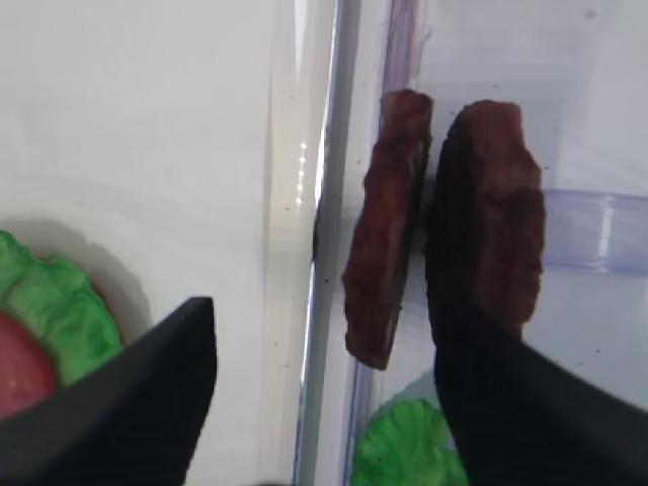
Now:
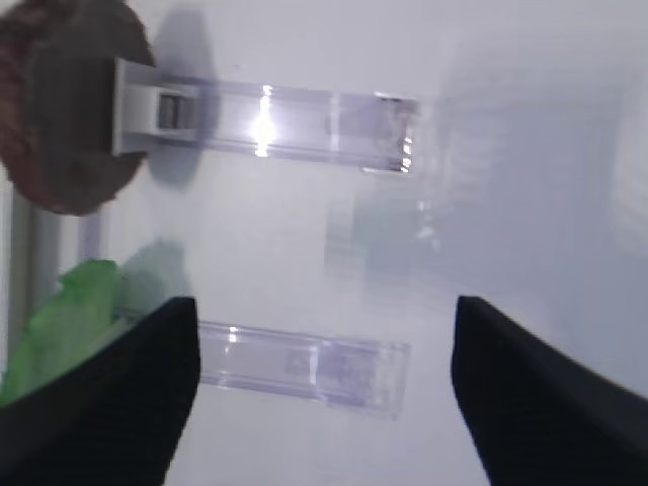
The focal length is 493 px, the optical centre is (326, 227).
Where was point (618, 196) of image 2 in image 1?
out of view
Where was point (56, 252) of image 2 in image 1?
[321, 380]
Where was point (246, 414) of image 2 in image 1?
out of view
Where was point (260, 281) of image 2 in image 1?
hidden
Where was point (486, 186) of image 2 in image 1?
out of view
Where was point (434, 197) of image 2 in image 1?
out of view
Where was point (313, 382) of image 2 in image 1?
out of view
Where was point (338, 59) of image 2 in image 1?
out of view
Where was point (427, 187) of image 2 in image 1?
out of view
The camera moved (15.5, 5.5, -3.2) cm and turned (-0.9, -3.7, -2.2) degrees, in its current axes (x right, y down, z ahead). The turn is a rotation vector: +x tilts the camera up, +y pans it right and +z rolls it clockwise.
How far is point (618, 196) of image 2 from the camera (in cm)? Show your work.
In image 1: out of view, so can't triangulate
Depth by eye ≈ 22.5 cm
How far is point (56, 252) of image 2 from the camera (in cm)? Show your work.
In image 1: (321, 380)
Lens distortion: small
Without the rotation = (321, 380) rotated by (0.9, 3.7, 2.2) degrees = (347, 372)
Disparity in x = 347 - 56 = 291 px
Pixels from centre = 347 - 326 = 21 px
Depth = (focal length · move right - pixels from centre · move ahead) / disparity = (493 · 15.5 - 21 · (-3.2)) / 291 = (7641.5 - (-67.2)) / 291 = 7708.7 / 291 = 26.5 cm
